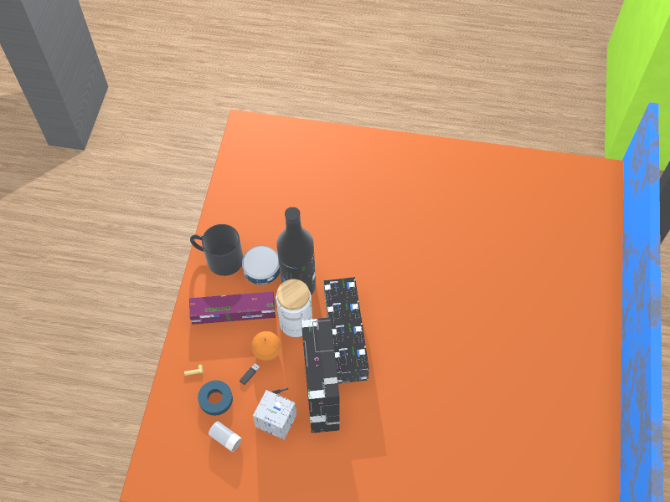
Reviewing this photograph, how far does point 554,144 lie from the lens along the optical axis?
3328 millimetres

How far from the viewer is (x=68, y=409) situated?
2830 mm

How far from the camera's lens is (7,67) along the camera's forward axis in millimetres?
3530

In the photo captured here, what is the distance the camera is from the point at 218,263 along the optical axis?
1.96 m

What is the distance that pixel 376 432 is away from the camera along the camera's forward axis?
1.82 metres

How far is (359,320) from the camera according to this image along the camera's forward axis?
1876 mm

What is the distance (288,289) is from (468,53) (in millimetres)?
2028

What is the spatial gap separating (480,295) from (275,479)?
0.60 m

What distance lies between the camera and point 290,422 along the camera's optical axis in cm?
180.8

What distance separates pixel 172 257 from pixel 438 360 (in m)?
1.45

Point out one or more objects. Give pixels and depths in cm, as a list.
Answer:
- bottle (296, 251): 180.1 cm
- box (275, 414): 177.0 cm

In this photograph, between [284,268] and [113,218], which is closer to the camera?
[284,268]

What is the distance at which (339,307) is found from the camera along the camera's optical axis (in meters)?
1.89

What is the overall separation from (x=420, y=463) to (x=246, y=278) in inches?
21.92

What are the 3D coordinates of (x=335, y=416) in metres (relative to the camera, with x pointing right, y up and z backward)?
(0.001, -0.323, -1.749)

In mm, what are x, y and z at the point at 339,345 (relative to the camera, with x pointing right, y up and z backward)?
(10, -195, -1849)

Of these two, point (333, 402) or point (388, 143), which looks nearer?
point (333, 402)

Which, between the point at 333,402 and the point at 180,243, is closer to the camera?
the point at 333,402
